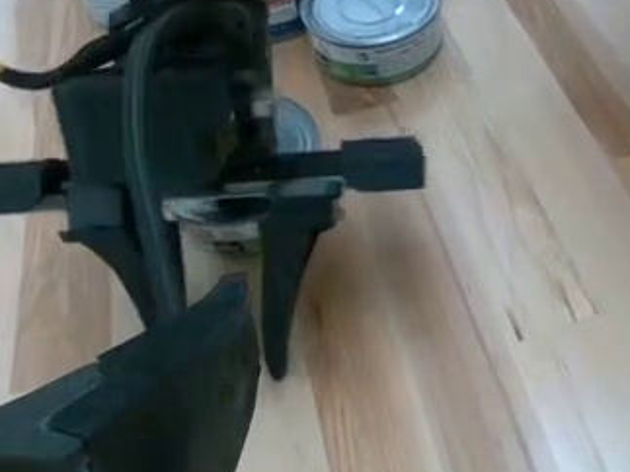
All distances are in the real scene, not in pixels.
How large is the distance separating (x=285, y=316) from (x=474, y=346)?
0.276ft

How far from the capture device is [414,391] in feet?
0.890

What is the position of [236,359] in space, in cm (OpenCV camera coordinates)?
(-1.1, 1.8, 9.7)

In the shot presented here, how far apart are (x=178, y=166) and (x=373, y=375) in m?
0.125

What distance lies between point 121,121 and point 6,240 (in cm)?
17.8

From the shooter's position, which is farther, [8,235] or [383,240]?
[8,235]

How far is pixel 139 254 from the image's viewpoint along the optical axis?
10.37 inches

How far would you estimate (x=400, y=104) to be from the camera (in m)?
0.367

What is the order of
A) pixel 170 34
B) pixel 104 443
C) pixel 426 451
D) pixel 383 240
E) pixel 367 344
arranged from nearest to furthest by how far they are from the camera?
pixel 104 443, pixel 170 34, pixel 426 451, pixel 367 344, pixel 383 240

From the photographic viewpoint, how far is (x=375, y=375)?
279 millimetres

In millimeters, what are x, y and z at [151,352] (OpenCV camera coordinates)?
(-20, 14, 82)

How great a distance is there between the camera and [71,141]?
23.7 centimetres

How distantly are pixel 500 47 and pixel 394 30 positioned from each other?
0.071 metres

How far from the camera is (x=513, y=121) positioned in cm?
34.2

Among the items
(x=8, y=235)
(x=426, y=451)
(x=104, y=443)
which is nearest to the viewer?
(x=104, y=443)

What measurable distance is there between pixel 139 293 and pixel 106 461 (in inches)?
8.47

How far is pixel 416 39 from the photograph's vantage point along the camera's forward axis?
0.360m

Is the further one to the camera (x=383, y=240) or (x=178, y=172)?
(x=383, y=240)

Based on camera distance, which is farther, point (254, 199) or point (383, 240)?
point (383, 240)

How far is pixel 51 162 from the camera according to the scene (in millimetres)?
273

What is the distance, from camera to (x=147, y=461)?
7.3 centimetres

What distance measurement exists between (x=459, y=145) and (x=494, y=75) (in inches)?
2.36

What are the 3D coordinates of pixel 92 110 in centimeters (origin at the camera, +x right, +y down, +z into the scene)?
(-7.5, -4.4, 22.9)
